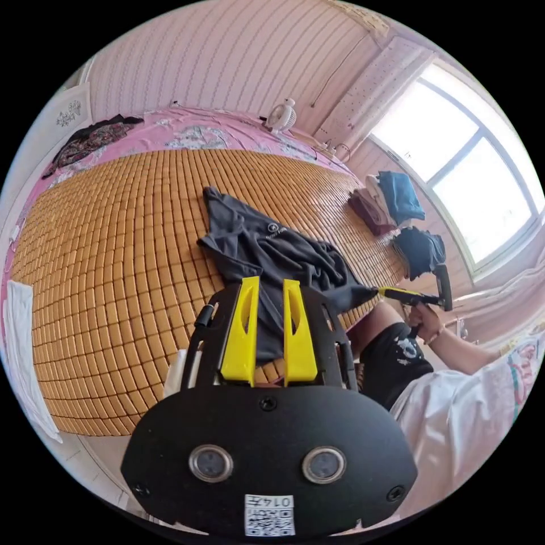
Prompt: how far away is the point at (389, 321) from the camera in this shot
Response: About 20.6 inches from the camera.

Prompt: Estimate the distance that separates the point at (262, 328) and the point at (389, 321).
Response: It comes to 20.2 inches.

Prompt: What's the distance from my viewpoint to the point at (139, 225)?
Response: 12.7 inches from the camera.

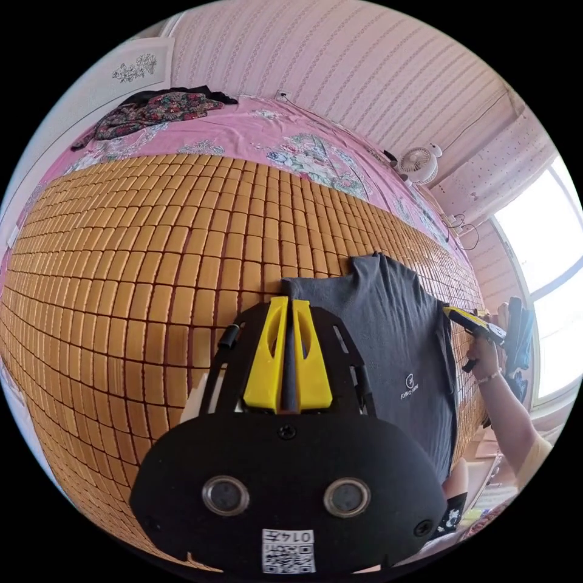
Prompt: how far away is the point at (311, 384) from the camera in this shot
Response: About 2.6 inches from the camera.

Prompt: Estimate the distance that separates the point at (155, 312) and the point at (412, 426).
Response: It comes to 18.6 inches.

Prompt: What's the distance from my viewpoint to the point at (299, 249)?
Response: 10.7 inches from the camera.

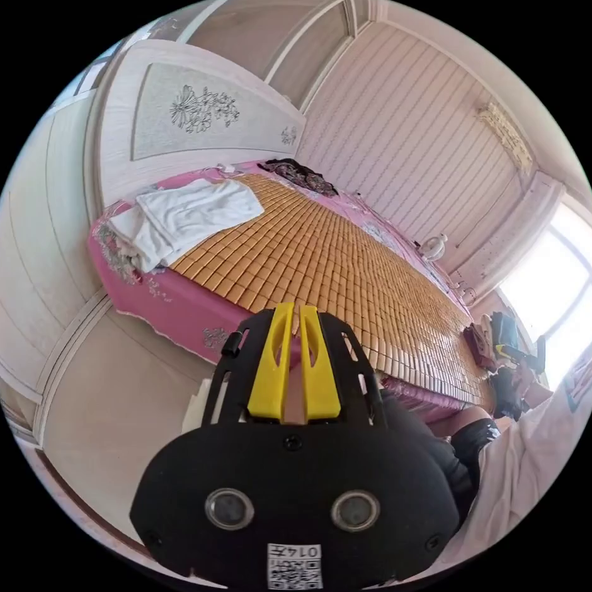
Prompt: how far away is the point at (397, 276) from the camera in this shot
Response: About 33.2 inches from the camera.

Prompt: Estimate the distance that separates the point at (390, 194) and the point at (230, 400).
Response: It comes to 103.8 inches.

Prompt: What's the distance from my viewpoint to the point at (431, 214)?
Response: 74.2 inches from the camera.

